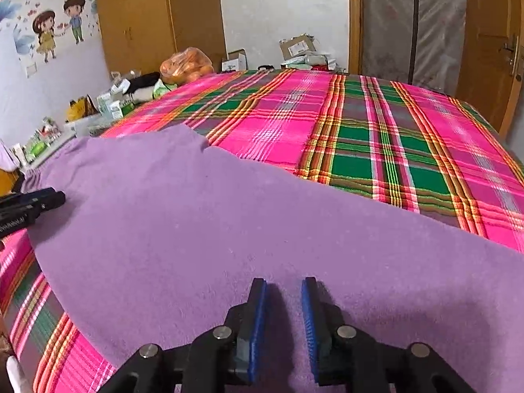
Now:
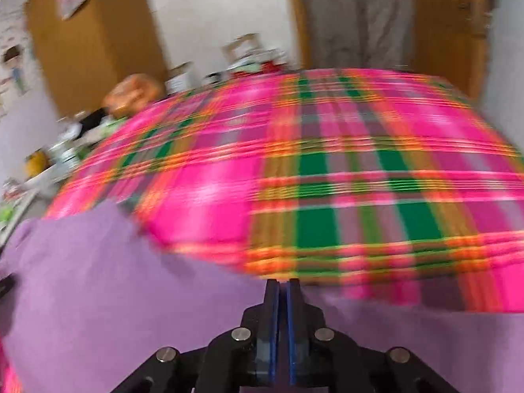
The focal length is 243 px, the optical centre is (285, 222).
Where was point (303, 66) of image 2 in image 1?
[353, 74]
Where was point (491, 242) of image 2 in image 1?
[485, 209]
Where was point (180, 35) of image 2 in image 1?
[241, 23]
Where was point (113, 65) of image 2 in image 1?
[173, 36]
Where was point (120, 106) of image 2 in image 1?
[174, 74]
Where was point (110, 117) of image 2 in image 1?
[160, 82]
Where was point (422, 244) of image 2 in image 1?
[429, 193]
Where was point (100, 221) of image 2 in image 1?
[164, 138]
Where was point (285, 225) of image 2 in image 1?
[327, 162]
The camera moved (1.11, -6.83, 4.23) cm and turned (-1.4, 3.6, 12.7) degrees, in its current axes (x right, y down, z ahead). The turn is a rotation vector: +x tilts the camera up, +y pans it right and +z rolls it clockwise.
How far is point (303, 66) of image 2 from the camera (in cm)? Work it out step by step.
Match in image 1: (353, 74)
Lens distortion: too large to triangulate
Depth by eye ~ 134.7 cm
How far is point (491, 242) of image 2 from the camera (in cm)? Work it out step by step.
Match in image 1: (485, 209)
Lens distortion: too large to triangulate
Depth by eye ~ 12.9 cm
